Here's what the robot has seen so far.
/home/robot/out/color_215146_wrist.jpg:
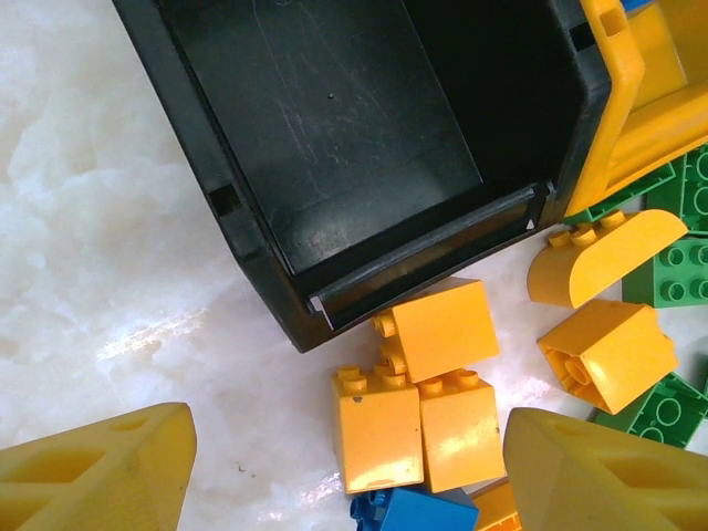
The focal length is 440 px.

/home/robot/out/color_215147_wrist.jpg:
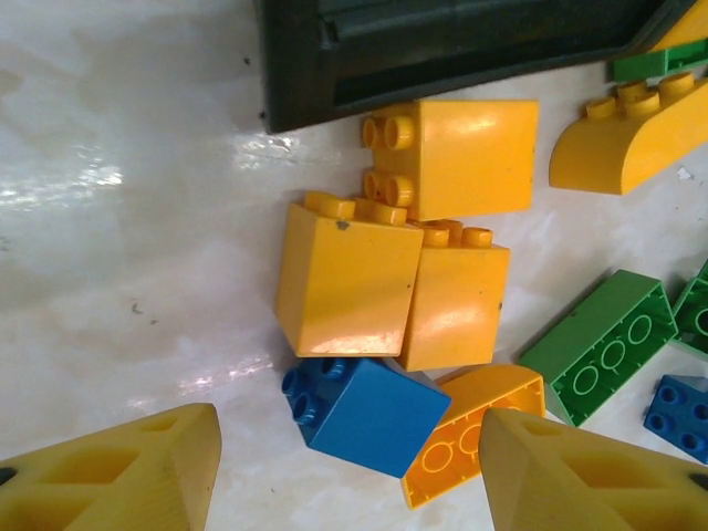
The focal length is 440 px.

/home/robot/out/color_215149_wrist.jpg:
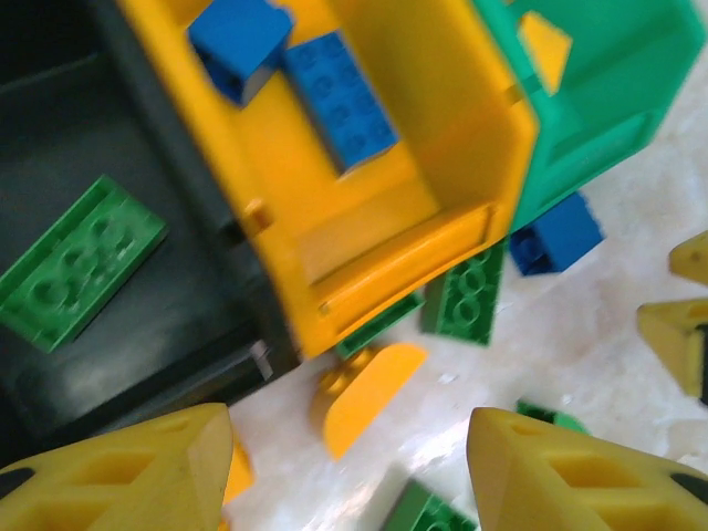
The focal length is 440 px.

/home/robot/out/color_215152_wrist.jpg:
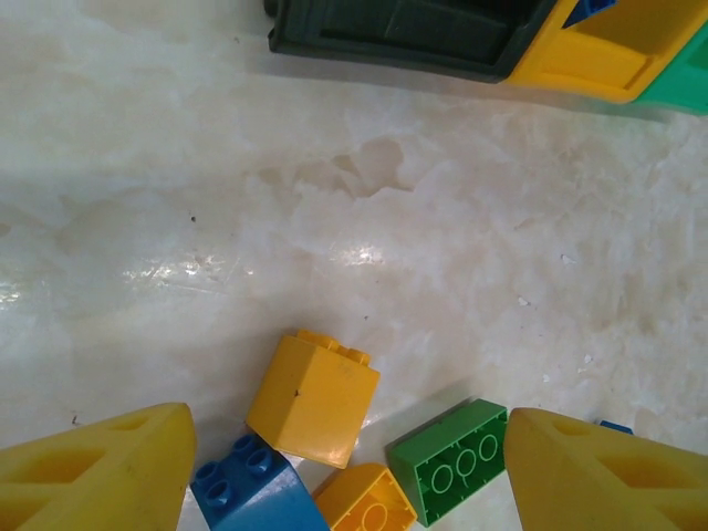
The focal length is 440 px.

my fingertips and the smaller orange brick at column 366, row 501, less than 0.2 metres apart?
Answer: yes
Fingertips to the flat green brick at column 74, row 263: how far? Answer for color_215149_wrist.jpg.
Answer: approx. 0.140 metres
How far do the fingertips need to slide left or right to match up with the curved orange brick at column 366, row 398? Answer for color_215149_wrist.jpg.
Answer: 0.007 metres right
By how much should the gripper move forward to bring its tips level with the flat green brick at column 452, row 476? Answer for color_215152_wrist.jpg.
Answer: approx. 0.076 metres
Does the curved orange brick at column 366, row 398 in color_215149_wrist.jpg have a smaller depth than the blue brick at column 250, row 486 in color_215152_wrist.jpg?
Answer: no
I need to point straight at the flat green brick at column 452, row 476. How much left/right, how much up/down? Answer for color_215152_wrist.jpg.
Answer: 0.050 metres right, 0.111 metres down
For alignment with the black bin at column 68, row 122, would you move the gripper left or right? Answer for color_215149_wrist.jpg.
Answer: left
